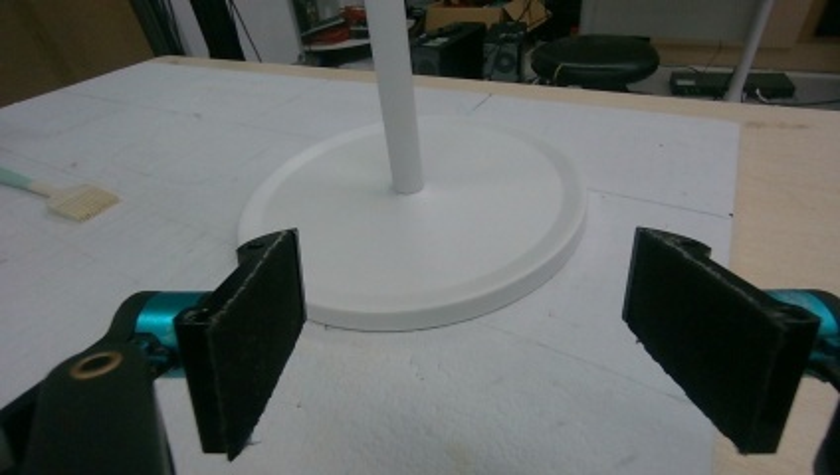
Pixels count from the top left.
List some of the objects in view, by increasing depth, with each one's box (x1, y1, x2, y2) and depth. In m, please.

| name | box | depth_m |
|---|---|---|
| white pole | [367, 0, 424, 194] | 0.205 |
| white round stand | [240, 117, 586, 331] | 0.235 |
| brush | [0, 166, 119, 222] | 0.322 |
| black stool | [531, 36, 660, 91] | 1.045 |
| white pole | [725, 0, 775, 101] | 1.427 |

